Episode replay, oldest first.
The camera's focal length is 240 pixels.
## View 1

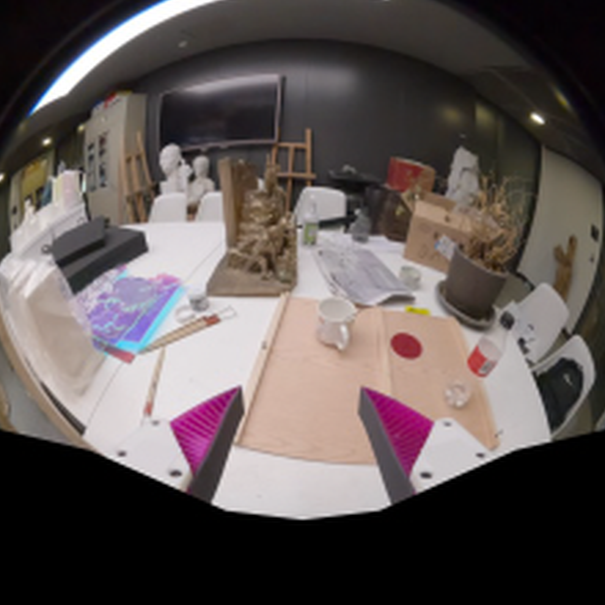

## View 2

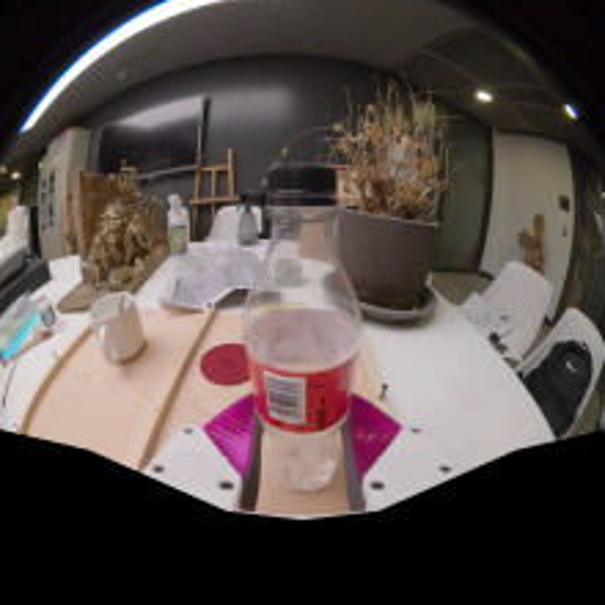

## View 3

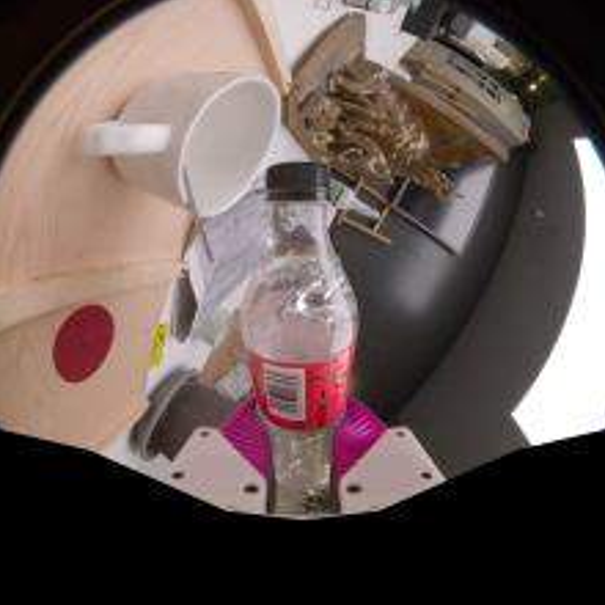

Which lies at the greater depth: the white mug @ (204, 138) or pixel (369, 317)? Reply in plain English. From the camera's viewpoint, the farther of the white mug @ (204, 138) and pixel (369, 317) is pixel (369, 317).
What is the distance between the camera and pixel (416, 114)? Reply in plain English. The distance from the camera to pixel (416, 114) is 33.2 cm.
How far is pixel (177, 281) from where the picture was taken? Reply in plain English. The camera is separated from pixel (177, 281) by 30.4 cm.
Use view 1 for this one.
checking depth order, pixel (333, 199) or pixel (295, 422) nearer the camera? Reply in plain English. Comparing pixel (333, 199) with pixel (295, 422), the nearer to the camera is pixel (295, 422).
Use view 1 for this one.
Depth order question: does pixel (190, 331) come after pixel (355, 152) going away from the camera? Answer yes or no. No
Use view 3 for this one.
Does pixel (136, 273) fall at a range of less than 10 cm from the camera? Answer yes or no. No
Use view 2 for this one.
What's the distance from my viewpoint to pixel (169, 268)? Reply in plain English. The estimated depth of pixel (169, 268) from the camera is 69.1 cm.
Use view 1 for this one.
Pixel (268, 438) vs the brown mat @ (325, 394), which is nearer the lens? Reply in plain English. Of pixel (268, 438) and the brown mat @ (325, 394), the lower depth value goes to pixel (268, 438).
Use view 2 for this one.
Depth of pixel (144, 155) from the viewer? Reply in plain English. From the lens, pixel (144, 155) is about 173.9 cm away.
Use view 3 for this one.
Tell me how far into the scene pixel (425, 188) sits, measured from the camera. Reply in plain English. Pixel (425, 188) lies at roughly 190.5 cm from the camera.
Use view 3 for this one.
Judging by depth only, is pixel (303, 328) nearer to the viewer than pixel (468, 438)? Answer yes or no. Yes
